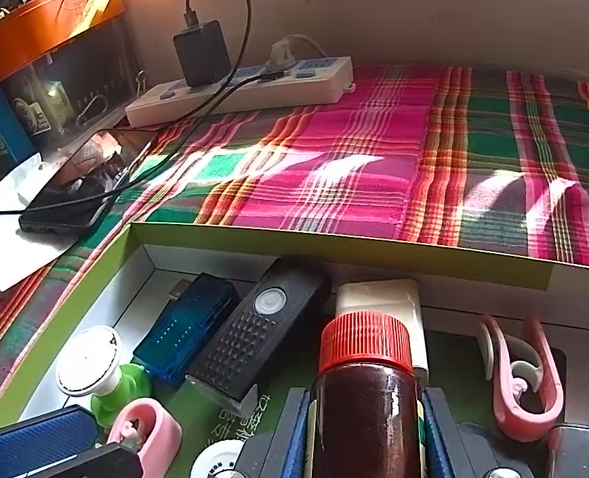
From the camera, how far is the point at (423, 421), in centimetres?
Looks like 9.6 centimetres.
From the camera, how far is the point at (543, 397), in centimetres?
Looks like 11.2 centimetres.
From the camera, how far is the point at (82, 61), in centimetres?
Looks like 50.5 centimetres.
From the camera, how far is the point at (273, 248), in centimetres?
Looks like 18.3 centimetres.
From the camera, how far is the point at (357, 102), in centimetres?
Looks like 36.4 centimetres.
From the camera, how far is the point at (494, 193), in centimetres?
Looks like 22.0 centimetres.
